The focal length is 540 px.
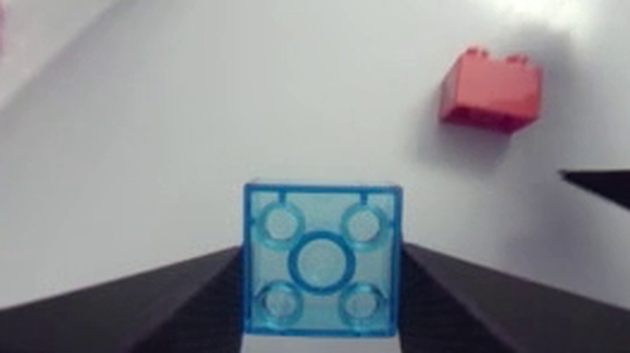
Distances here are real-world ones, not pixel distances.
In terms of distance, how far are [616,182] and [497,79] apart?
56 mm

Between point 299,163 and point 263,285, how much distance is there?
0.344ft

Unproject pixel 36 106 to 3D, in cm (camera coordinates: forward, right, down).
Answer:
(21.9, -12.5, -2.9)

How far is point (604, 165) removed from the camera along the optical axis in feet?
0.675

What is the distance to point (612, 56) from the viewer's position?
21.0 centimetres

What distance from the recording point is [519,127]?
194 mm

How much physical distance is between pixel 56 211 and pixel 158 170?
5.1 cm

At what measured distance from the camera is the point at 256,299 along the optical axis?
0.363ft

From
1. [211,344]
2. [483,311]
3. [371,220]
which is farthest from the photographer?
[371,220]

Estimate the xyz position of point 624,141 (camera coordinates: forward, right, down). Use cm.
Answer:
(20.6, 13.3, -1.2)

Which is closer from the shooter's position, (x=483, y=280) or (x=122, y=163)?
(x=483, y=280)

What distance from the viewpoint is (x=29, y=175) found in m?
0.216

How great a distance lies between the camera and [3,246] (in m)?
0.214

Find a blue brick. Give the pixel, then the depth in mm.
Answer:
[323,232], 110 mm

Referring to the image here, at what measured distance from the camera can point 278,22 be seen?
218mm

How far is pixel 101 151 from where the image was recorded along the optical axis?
0.708 feet

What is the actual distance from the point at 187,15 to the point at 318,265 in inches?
5.94

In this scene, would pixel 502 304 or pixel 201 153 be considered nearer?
pixel 502 304
